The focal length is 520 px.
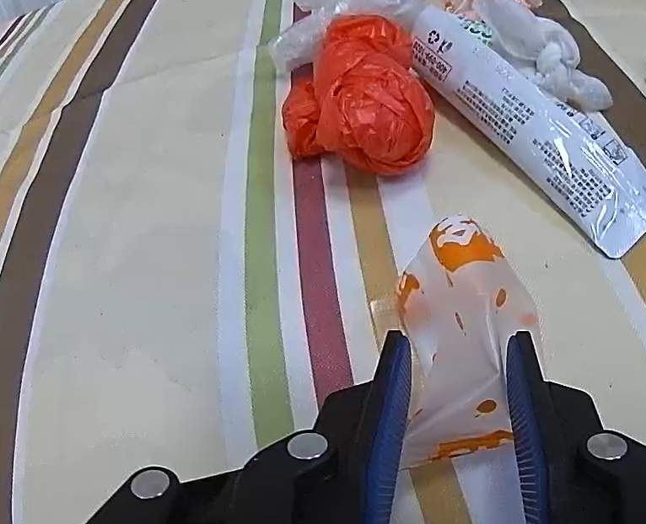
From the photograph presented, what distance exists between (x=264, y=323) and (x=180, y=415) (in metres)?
0.04

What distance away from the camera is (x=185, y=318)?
0.18 meters

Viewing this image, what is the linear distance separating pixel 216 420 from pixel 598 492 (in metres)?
0.12

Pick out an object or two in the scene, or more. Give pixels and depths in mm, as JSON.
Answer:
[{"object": "crumpled orange bag", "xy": [367, 98], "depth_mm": 173}, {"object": "long white printed packet", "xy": [535, 132], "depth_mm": 178}, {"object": "striped table", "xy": [80, 200], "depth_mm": 231}, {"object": "knotted white bag", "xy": [548, 56], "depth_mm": 195}]

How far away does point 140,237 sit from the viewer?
20.8cm

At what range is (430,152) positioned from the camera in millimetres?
207

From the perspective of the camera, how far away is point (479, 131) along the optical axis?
21.1cm

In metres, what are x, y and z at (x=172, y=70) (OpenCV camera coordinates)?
(-0.095, -0.110, 0.289)

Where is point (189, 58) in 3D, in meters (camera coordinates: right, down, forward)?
(-0.087, -0.119, 0.294)

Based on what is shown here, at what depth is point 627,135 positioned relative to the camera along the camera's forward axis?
194 mm

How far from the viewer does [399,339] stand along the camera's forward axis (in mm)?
117

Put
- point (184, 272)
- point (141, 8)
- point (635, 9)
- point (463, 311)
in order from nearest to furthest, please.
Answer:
point (463, 311) → point (184, 272) → point (635, 9) → point (141, 8)

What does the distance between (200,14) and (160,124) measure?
0.433 ft

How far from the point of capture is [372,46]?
7.62 inches

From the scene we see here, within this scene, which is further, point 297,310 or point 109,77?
point 109,77

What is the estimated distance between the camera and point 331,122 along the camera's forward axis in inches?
6.89

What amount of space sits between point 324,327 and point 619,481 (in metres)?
0.11

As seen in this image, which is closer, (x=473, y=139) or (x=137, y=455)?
(x=137, y=455)
